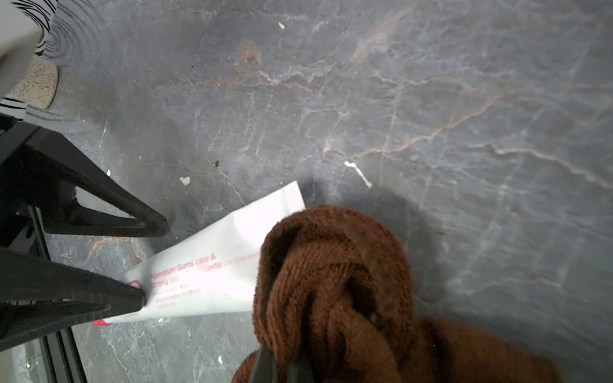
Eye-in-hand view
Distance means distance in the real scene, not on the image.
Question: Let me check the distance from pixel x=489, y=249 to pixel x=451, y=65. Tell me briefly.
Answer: I get 62 millimeters.

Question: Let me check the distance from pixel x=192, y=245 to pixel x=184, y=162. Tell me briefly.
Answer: I get 67 millimeters.

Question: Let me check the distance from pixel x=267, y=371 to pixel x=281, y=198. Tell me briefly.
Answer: I get 64 millimeters.

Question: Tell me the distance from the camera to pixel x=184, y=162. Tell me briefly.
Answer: Roughly 171 millimeters from the viewpoint.

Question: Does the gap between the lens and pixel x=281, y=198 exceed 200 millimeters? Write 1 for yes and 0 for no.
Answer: 0

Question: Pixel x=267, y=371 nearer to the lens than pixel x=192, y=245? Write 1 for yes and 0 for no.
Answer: 1

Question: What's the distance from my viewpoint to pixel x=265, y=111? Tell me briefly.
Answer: Approximately 142 millimeters.

